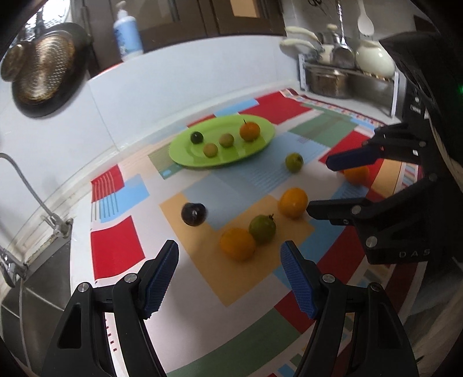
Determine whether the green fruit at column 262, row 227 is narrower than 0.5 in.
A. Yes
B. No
B. No
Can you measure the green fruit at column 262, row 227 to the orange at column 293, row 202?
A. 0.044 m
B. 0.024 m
A. 0.044 m
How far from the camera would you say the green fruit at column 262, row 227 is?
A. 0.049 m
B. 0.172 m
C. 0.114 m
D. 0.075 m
B. 0.172 m
